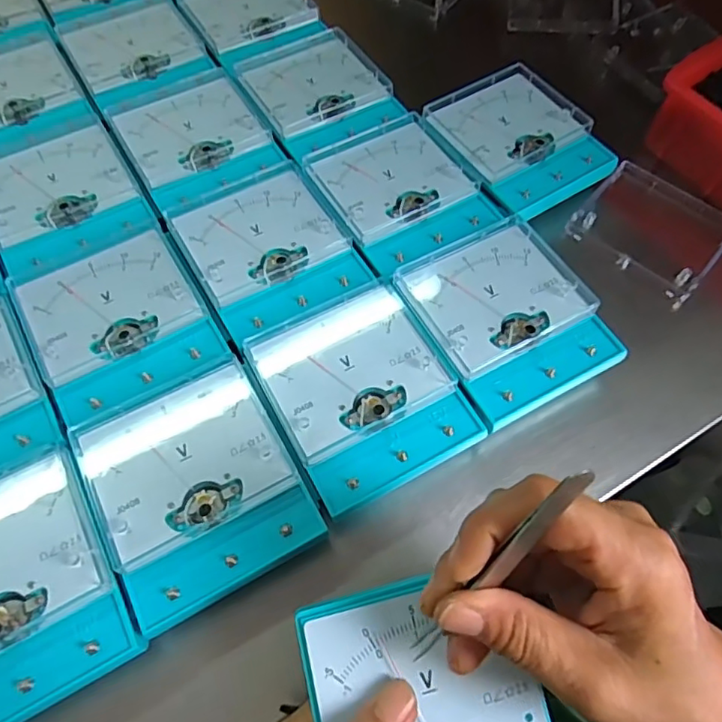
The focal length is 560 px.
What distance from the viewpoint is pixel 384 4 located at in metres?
0.55

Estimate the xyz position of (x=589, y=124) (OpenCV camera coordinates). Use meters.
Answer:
(0.168, -0.173, 0.411)

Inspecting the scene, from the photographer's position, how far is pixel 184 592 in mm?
272

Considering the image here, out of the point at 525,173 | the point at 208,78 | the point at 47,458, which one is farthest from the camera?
the point at 208,78

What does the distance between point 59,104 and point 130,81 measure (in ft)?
0.18

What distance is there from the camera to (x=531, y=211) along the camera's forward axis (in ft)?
1.26

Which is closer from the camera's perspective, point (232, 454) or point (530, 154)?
point (232, 454)

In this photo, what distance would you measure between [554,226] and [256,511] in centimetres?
29.2

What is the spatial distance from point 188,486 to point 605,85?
0.48m

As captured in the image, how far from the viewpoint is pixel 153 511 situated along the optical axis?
285mm

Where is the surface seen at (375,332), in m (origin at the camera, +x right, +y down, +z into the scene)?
(0.009, -0.017, 0.333)

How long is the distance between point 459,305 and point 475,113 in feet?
0.57

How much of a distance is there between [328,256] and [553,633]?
0.26 m

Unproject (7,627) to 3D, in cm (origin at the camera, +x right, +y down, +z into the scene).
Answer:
(-16.2, 12.3, 25.8)

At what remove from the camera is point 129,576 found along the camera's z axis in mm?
271

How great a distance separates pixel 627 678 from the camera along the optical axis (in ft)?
0.58

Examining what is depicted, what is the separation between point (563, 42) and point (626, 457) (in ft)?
1.30

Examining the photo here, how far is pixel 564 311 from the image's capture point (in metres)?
0.34

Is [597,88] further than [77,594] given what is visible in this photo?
Yes

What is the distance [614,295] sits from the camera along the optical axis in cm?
39.6

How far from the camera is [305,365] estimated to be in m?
0.32

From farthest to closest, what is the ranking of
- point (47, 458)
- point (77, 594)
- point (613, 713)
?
point (47, 458), point (77, 594), point (613, 713)

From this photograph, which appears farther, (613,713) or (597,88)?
(597,88)
